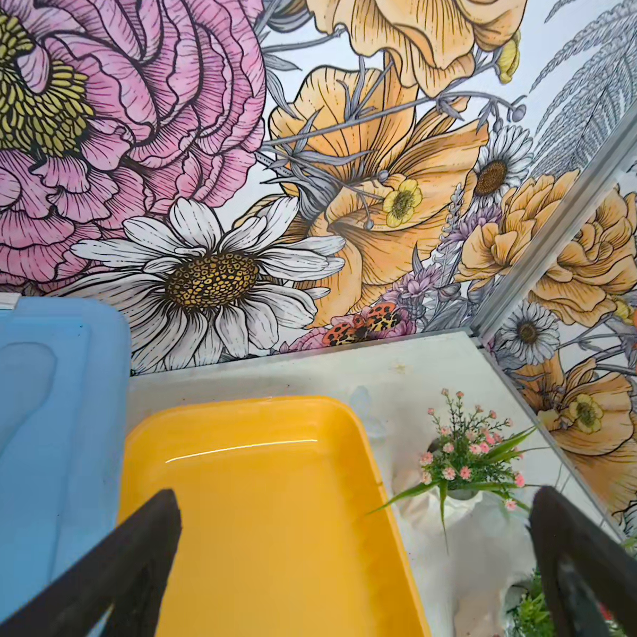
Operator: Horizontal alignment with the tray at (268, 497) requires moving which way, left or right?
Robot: From what I can see, left.
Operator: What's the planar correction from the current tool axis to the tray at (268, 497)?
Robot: It's 0.103m left and 0.272m down.
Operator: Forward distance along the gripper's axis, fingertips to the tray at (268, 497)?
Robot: I'd say 0.206m.
